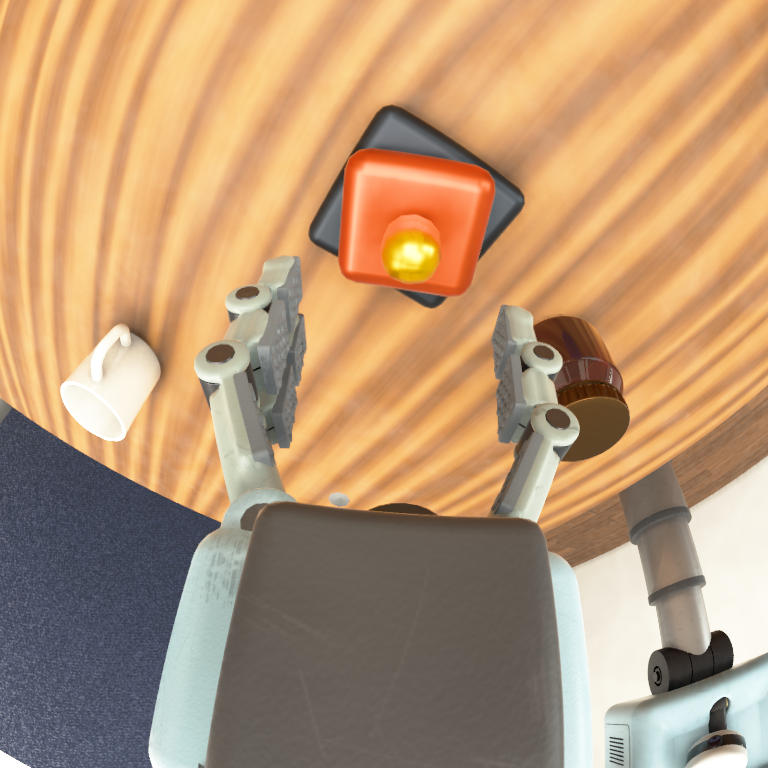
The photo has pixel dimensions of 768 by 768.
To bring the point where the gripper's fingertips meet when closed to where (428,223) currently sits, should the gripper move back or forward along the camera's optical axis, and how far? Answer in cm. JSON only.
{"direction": "forward", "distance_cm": 3.1}

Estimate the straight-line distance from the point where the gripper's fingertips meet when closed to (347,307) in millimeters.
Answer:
159

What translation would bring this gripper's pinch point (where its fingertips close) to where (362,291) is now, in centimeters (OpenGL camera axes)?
(-2.3, 4.7, -13.9)

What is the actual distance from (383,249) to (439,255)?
0.03 metres

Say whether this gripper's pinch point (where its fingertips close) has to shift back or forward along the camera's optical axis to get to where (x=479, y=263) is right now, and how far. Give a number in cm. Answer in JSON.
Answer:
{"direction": "forward", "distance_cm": 11.4}

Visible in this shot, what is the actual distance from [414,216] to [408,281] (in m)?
0.04

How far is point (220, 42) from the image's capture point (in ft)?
0.51

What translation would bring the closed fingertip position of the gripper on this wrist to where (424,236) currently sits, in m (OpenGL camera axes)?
(0.012, 0.043, -0.019)

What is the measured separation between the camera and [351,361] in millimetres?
332

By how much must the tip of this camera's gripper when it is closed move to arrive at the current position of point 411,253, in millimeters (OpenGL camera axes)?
(6, 34, -19)

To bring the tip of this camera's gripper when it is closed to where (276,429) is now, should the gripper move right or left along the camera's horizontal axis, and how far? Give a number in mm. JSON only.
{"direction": "left", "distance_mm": 40}

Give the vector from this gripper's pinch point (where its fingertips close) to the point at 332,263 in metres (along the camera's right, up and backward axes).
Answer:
(-0.044, 0.065, -0.125)

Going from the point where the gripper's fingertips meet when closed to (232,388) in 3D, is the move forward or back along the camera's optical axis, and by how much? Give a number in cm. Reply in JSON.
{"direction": "back", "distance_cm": 6.2}

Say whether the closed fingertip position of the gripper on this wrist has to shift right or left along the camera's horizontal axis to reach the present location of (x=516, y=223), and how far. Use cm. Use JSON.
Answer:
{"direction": "right", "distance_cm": 8.5}

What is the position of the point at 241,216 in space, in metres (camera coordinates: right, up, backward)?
(-0.105, 0.123, -0.245)

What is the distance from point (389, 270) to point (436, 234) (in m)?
0.03

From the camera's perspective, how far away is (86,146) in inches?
7.72

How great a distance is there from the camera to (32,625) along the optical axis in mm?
677

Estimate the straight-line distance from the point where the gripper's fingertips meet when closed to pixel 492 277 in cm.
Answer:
15.1

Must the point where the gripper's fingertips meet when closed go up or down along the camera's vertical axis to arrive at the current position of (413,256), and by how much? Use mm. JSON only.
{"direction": "up", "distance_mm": 33}
